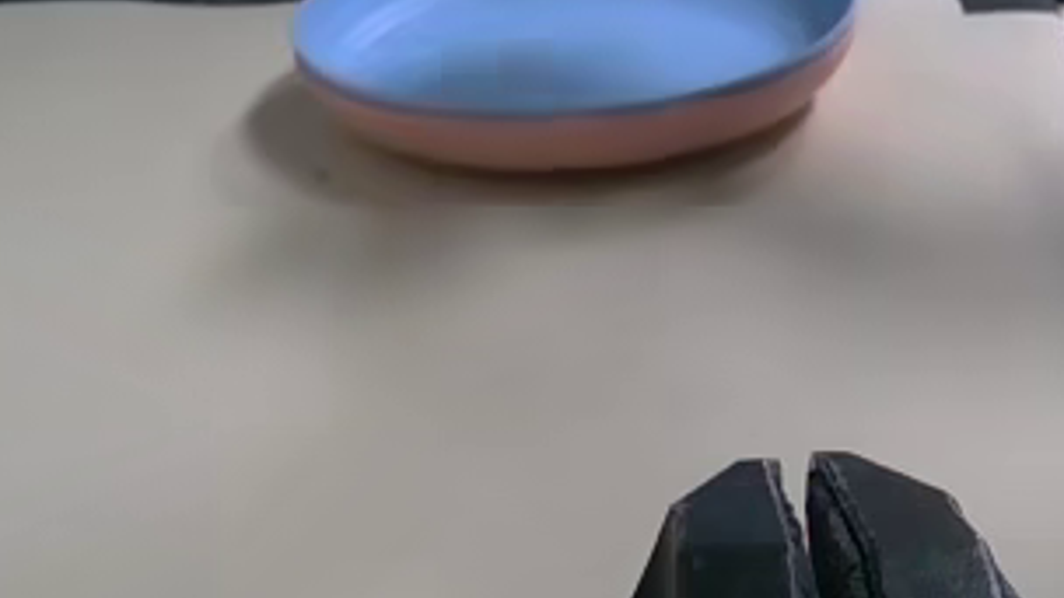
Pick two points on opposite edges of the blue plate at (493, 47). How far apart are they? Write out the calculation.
Physical span ≈ 17.5 cm
Edge pixels: (299, 47), (841, 47)
Apparent span = 841 - 299 = 542 px
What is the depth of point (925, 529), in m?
0.080
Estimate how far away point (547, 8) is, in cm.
51.7
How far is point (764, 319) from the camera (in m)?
0.343
